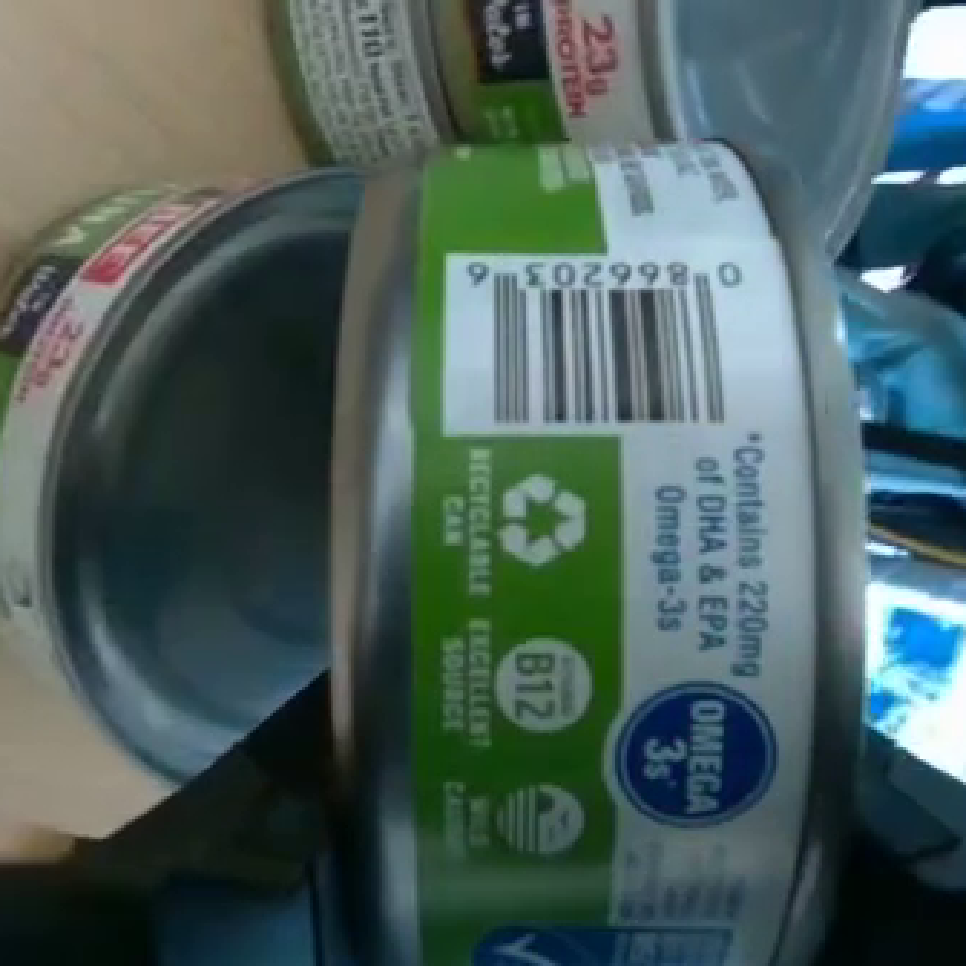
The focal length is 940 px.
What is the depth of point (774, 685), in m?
0.06
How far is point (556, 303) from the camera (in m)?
0.07
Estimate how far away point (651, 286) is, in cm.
6.8
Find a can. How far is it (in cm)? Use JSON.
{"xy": [142, 429], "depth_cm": 10.1}
